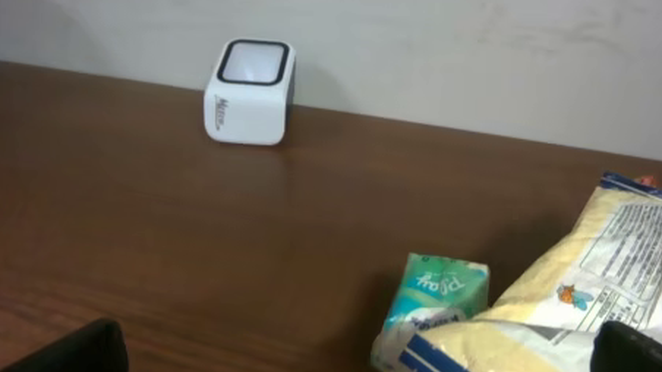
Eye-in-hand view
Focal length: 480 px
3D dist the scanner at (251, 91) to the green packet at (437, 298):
0.336 metres.
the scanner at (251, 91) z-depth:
0.521 metres.
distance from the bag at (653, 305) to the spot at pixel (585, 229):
0.062 metres.
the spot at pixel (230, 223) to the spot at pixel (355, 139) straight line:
0.214 metres.
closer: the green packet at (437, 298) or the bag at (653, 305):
The bag.
